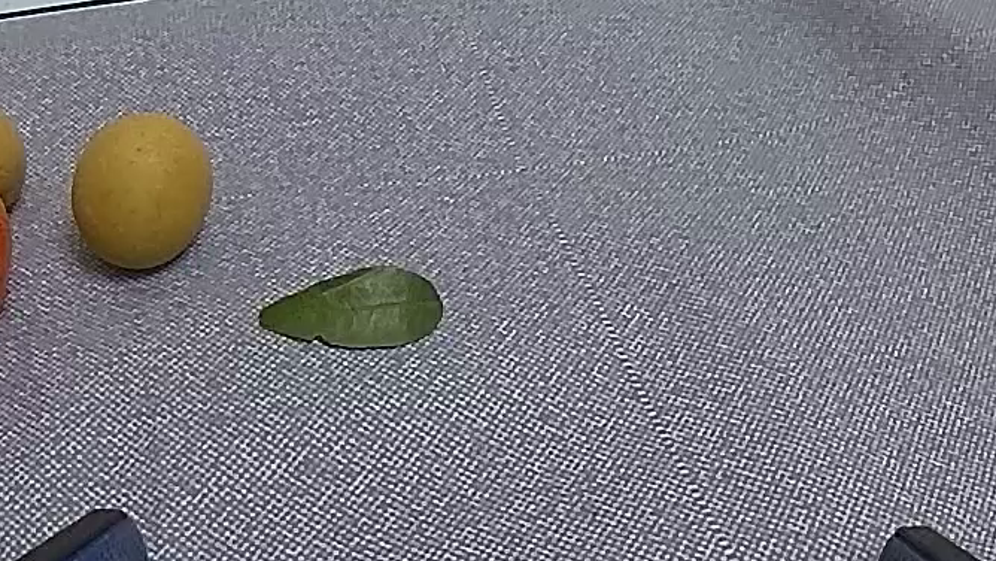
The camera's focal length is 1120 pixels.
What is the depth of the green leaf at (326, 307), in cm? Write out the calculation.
Actual size ~ 3.2 cm
Edge pixels: (261, 307), (443, 307)
Apparent size = 443 - 261 = 182 px
Depth = focal length * actual size / apparent size = 1120 * 3.2 / 182 = 19.7 cm
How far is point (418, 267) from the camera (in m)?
0.203
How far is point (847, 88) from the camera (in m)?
0.256
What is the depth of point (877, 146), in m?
0.237
